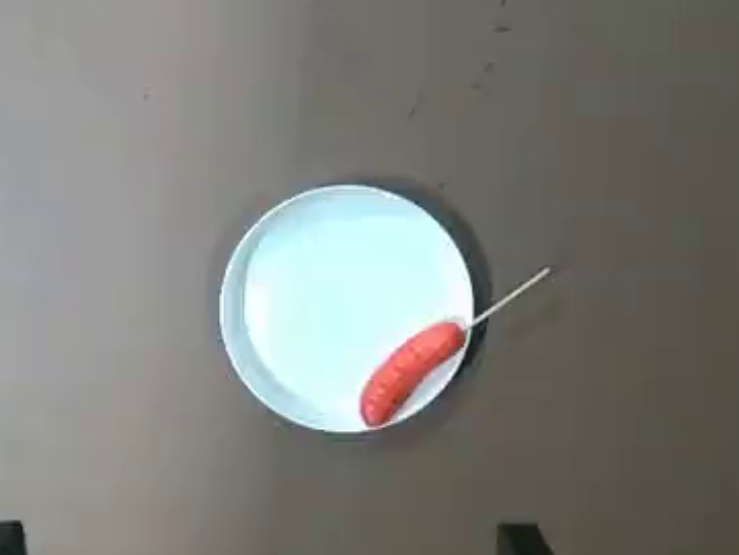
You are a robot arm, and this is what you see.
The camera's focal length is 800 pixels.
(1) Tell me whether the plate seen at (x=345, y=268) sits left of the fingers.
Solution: nope
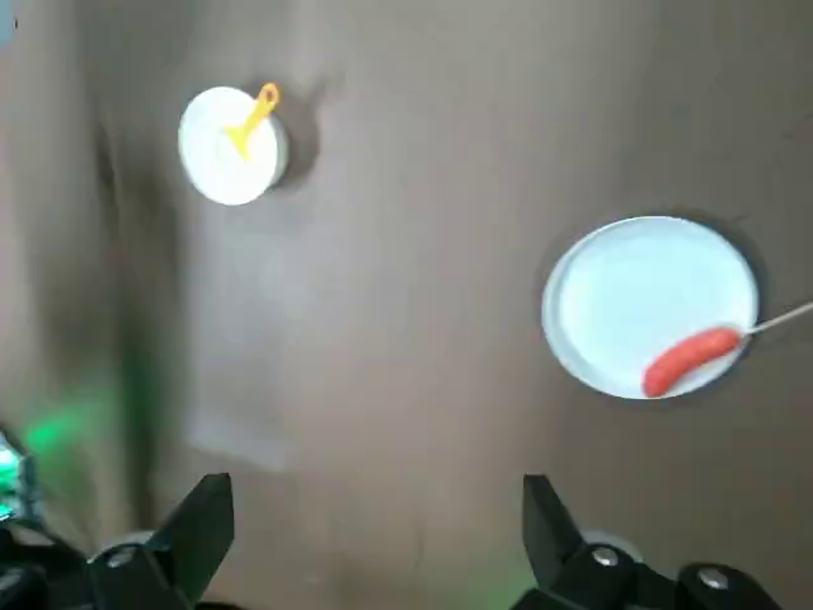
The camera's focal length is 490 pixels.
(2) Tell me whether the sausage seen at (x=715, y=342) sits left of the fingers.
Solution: nope
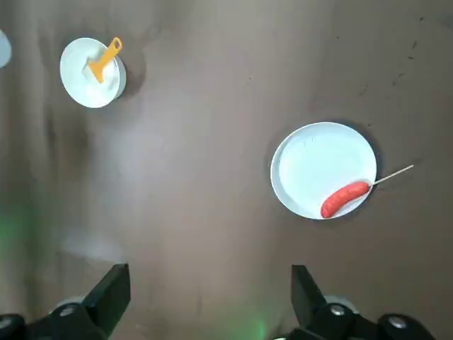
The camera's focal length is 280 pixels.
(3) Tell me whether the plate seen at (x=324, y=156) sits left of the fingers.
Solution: nope
